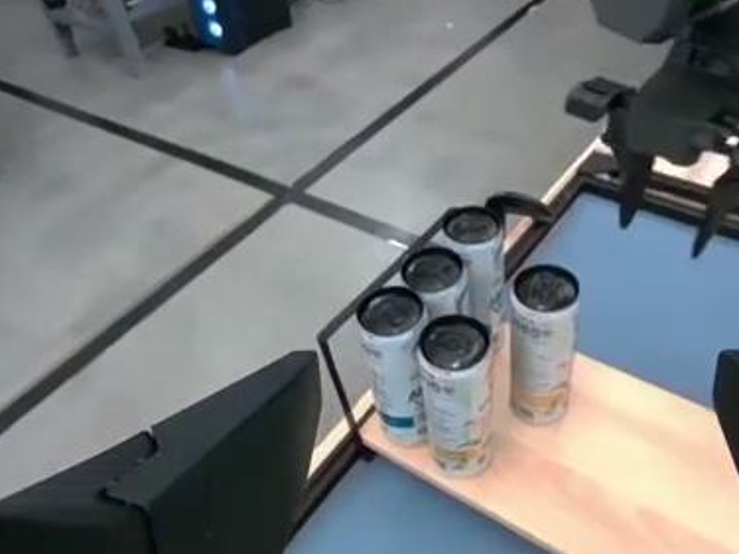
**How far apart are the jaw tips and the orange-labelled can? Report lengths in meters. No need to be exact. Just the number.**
0.42

